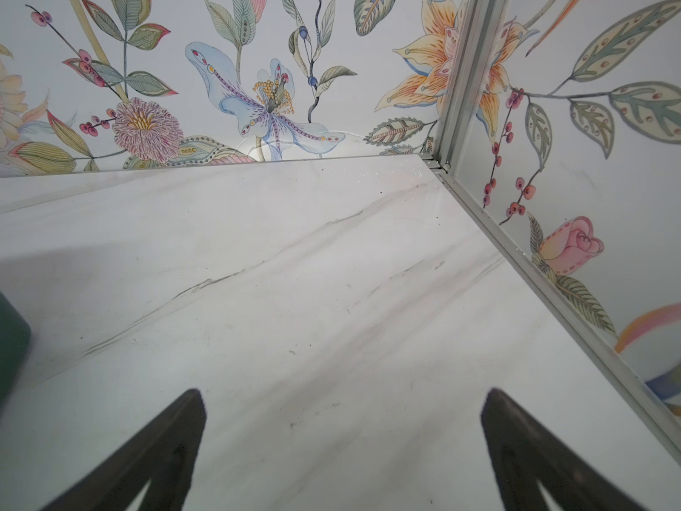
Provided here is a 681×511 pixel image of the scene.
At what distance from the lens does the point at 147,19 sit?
34.3 centimetres

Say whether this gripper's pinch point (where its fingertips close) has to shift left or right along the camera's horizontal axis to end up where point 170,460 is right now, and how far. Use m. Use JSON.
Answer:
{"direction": "left", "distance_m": 0.046}

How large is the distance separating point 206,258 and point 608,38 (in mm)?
413

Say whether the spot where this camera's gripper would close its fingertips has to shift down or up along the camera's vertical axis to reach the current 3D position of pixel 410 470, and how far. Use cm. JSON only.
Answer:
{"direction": "down", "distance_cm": 6.6}

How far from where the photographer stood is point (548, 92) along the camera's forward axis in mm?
308

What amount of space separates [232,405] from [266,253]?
13.4 cm

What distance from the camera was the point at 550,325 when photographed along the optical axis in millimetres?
233

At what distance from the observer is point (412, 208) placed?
34.6cm

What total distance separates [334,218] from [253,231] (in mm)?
90

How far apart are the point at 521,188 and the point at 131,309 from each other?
436mm

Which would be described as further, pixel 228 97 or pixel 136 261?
pixel 228 97

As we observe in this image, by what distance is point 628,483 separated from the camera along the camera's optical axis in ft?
0.536

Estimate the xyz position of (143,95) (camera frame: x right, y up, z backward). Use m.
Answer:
(-0.273, 0.209, -0.389)

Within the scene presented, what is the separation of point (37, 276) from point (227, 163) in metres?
0.272

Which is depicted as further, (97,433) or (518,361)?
(518,361)

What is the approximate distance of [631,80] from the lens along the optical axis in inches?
9.17

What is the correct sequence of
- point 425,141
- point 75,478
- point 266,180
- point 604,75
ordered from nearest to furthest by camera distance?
point 75,478 → point 604,75 → point 266,180 → point 425,141

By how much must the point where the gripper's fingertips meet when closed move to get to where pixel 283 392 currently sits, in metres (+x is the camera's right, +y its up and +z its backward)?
(-0.037, -0.038, -0.096)

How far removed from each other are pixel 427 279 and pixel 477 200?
24.6cm

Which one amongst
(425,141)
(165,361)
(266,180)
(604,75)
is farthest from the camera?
(425,141)

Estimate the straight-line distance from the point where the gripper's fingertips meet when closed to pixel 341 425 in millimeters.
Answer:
97

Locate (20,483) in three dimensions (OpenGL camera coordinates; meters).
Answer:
(-0.168, -0.112, -0.156)

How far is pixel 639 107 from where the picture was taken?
23.0 cm

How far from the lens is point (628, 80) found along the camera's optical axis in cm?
23.5

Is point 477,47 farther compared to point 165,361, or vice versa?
point 477,47

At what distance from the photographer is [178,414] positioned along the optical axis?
0.274 ft

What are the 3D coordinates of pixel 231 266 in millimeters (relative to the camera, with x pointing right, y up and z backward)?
(-102, -9, -270)
